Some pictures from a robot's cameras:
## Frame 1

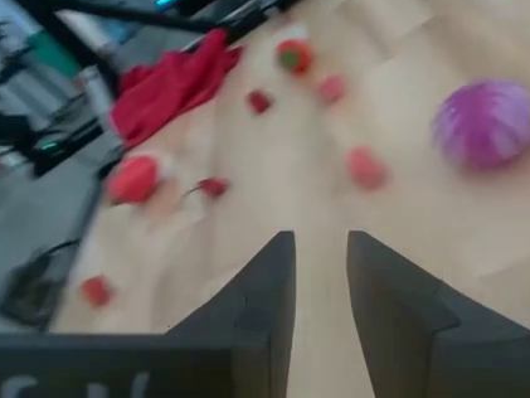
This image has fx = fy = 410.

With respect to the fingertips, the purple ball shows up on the right side of the frame.
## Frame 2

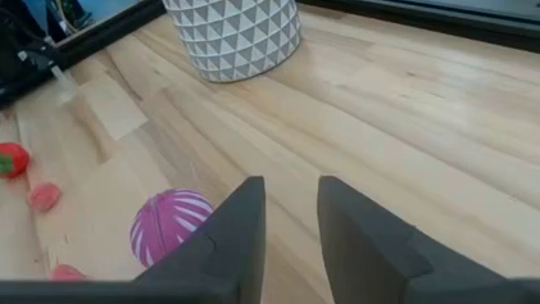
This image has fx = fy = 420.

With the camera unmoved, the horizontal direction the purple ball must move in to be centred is right.
